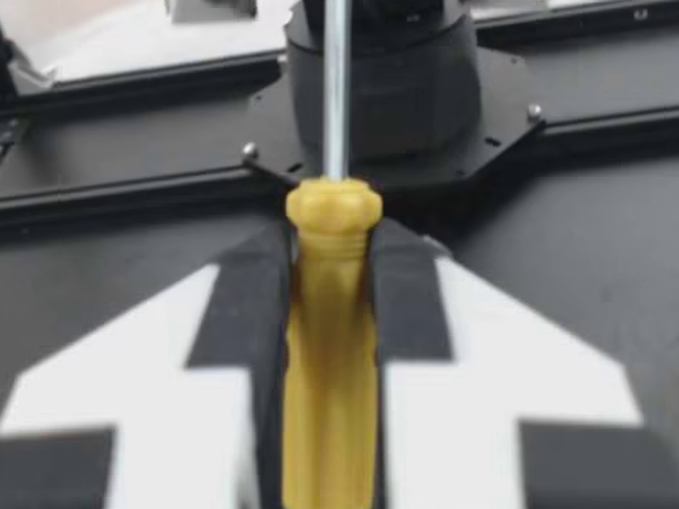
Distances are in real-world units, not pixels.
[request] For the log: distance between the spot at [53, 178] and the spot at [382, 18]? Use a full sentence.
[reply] Between the spot at [53, 178] and the spot at [382, 18], the distance is 28.7cm.
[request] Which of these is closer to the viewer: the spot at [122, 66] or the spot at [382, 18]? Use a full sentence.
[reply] Between the spot at [382, 18] and the spot at [122, 66], the nearer to the camera turns out to be the spot at [382, 18].
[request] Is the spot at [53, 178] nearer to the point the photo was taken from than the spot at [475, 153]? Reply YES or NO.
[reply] NO
